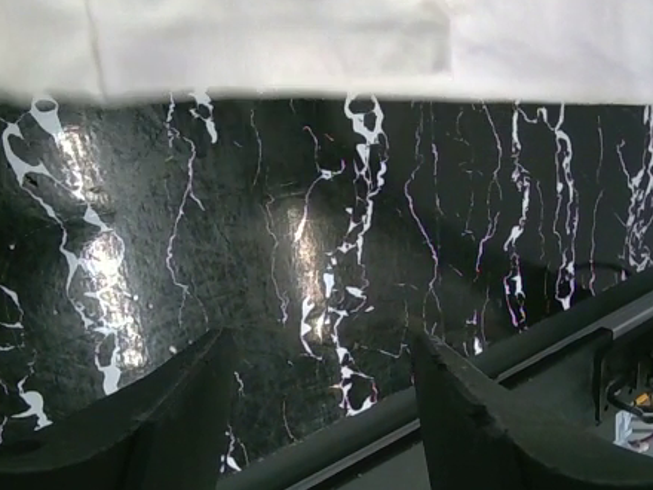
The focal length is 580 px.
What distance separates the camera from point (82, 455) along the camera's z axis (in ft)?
0.220

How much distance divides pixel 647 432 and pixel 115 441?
637 millimetres

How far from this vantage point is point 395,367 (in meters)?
0.366

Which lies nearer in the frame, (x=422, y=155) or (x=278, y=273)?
(x=278, y=273)

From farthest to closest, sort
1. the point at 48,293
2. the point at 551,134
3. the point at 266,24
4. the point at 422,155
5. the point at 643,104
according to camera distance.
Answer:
1. the point at 643,104
2. the point at 551,134
3. the point at 422,155
4. the point at 266,24
5. the point at 48,293

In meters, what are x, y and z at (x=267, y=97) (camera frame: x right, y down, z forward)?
(-0.029, -0.072, 0.286)

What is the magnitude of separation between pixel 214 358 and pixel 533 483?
0.076 meters

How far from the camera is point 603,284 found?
49.2cm

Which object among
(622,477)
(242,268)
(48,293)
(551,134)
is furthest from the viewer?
(551,134)

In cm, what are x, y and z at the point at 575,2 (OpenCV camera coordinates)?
(17.2, -16.7, 40.2)

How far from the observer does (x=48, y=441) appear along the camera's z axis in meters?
0.074

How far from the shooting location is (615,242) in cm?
49.2

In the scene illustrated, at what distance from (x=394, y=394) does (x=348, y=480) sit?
61 millimetres

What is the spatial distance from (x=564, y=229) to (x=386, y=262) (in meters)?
0.179

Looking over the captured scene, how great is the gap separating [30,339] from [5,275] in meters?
0.029

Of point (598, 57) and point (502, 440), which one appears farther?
point (598, 57)

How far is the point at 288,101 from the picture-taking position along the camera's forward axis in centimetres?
29.3

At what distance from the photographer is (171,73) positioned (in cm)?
25.7

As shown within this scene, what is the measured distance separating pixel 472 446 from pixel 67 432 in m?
0.061

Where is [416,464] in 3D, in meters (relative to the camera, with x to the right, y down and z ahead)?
(0.062, 0.150, 0.390)

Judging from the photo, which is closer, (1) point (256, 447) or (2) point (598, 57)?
(1) point (256, 447)

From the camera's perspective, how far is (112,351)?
26.2cm

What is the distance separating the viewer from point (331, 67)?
291 mm
